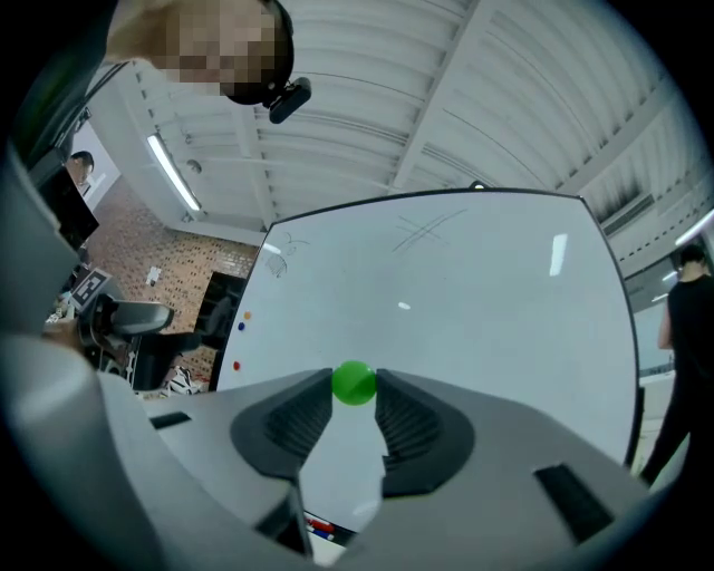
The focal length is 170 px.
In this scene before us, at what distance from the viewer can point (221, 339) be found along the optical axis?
117.2 cm

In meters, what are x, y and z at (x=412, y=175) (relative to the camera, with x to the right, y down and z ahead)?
(0.544, -1.063, 1.456)

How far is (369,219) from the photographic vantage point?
47.7 centimetres

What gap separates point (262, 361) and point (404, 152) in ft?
5.545

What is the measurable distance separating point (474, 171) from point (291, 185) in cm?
196.7

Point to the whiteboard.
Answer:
(470, 300)

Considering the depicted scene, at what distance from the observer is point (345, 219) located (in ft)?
1.691

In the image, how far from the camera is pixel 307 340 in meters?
0.382

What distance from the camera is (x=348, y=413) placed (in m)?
0.282

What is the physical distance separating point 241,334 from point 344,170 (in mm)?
1693

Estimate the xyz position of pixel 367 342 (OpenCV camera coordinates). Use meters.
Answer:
(0.021, 0.122, 0.332)

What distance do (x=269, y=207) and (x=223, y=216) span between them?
116.8 cm

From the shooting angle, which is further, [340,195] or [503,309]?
[340,195]

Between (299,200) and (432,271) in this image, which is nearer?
(432,271)

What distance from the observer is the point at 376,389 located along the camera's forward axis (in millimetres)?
101

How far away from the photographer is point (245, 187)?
1787 mm

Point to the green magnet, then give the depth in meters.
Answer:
(354,383), 0.102 meters

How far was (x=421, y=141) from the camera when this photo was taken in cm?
102.6

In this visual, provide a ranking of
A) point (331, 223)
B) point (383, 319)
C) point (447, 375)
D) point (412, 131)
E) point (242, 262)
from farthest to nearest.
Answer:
1. point (242, 262)
2. point (412, 131)
3. point (331, 223)
4. point (383, 319)
5. point (447, 375)
